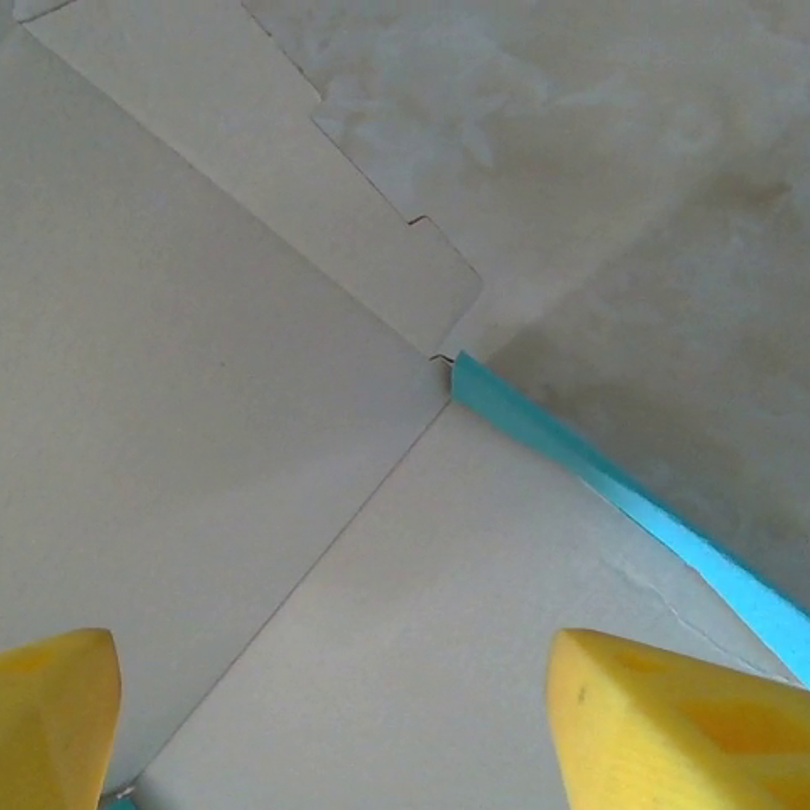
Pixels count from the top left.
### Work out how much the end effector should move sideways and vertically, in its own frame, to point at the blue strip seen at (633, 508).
right 8.6 cm, then down 3.3 cm

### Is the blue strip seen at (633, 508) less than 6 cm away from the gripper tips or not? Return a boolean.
false

